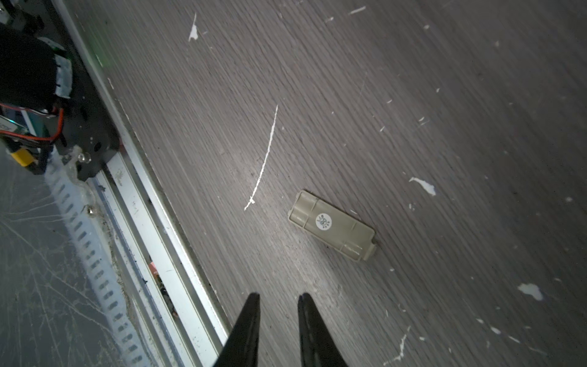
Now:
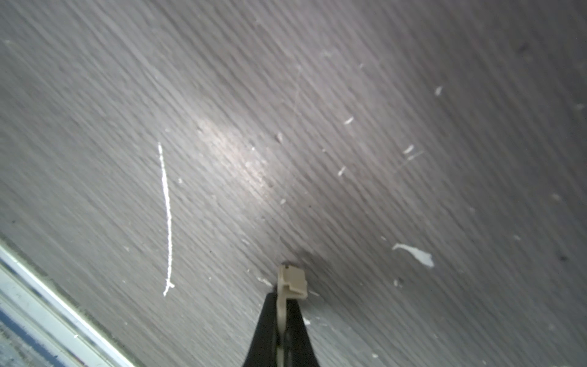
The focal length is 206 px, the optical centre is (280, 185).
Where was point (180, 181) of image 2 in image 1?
[282, 128]
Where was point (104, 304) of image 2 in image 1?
[194, 216]
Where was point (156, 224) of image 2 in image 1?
[258, 155]
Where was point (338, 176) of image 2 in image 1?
[380, 132]
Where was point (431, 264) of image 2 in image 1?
[434, 193]
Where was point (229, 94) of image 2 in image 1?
[326, 83]
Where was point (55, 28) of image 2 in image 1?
[241, 44]
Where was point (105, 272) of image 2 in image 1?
[207, 189]
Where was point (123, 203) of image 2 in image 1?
[241, 139]
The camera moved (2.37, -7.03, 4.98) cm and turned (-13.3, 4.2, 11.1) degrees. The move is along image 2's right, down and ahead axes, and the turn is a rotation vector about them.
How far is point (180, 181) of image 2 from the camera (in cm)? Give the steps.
Match in image 1: (282, 128)
Lens distortion: small
With the camera's turn undone = (282, 128) rotated by (13.3, -4.2, -11.1) degrees = (249, 74)
Parallax in y = 74 − 181 = -107 px
Pixels from centre = 74 − 185 = -111 px
Depth = (focal length × move down − pixels from centre × move ahead) / parallax = (206 × (-7.03) − (-111) × 4.98) / (-107) = (-1448.18 − (-552.78)) / (-107) = -895.4 / (-107) = 8.4 cm
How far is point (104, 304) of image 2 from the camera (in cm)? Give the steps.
Match in image 1: (194, 216)
Lens distortion: small, but non-square pixels can throw off triangulation
Depth by eye ≈ 12.8 cm
